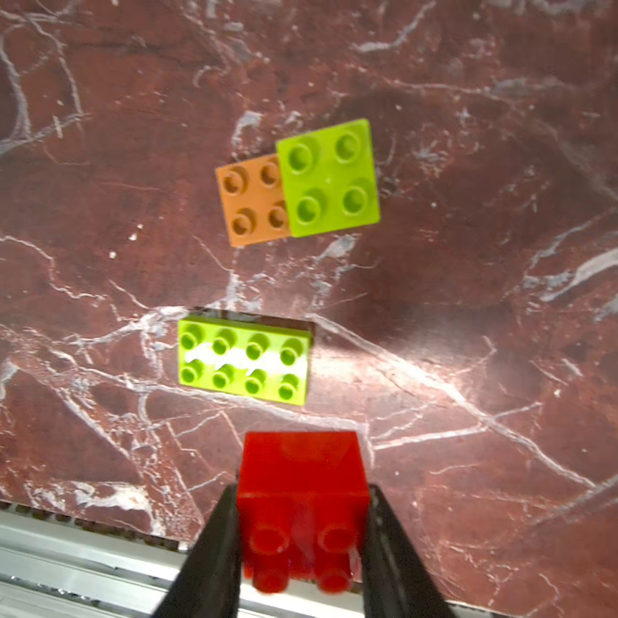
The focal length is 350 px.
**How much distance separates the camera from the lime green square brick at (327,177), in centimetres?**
~12.0 centimetres

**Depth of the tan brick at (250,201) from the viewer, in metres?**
~0.147 metres

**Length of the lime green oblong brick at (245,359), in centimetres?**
~6.4 centimetres

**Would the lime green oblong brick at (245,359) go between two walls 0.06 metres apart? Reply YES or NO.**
YES

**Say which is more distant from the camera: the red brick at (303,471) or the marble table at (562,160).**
the marble table

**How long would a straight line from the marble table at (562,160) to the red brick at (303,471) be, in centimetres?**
~13.9 centimetres

